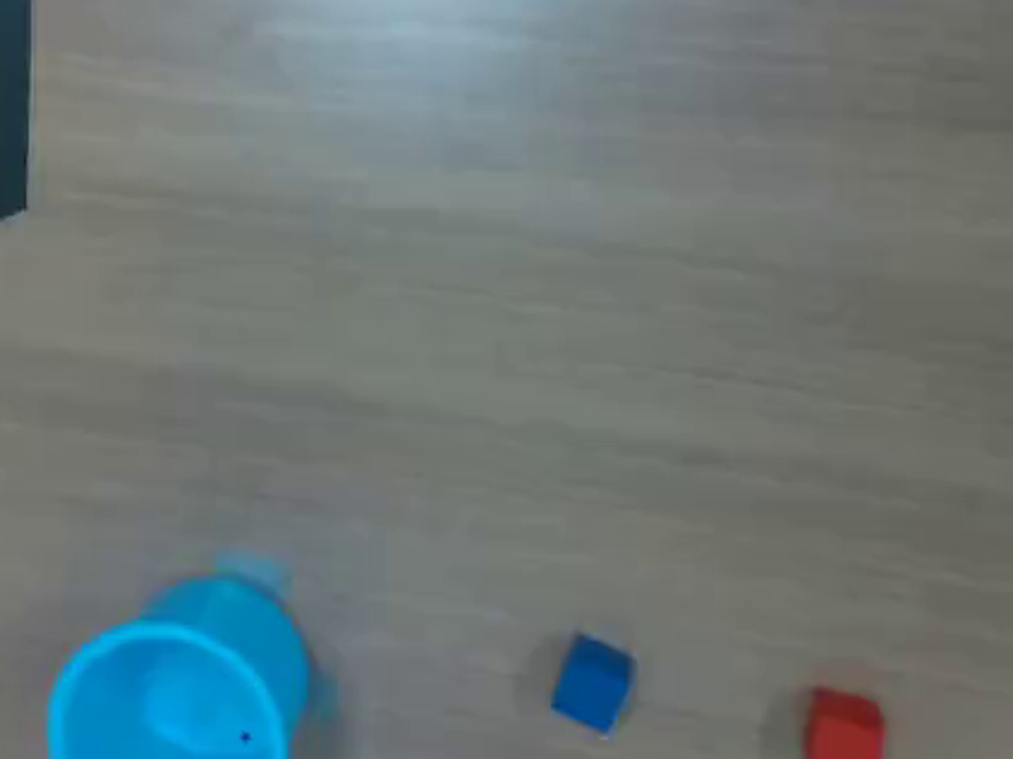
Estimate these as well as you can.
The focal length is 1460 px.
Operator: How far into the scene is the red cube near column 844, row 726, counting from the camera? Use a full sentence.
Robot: Seen from the camera, the red cube near column 844, row 726 lies at a depth of 578 millimeters.
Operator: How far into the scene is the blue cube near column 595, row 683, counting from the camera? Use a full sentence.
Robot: Seen from the camera, the blue cube near column 595, row 683 lies at a depth of 591 millimeters.
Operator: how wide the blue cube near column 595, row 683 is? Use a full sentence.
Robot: To grasp the blue cube near column 595, row 683, the gripper must open about 27 millimeters.
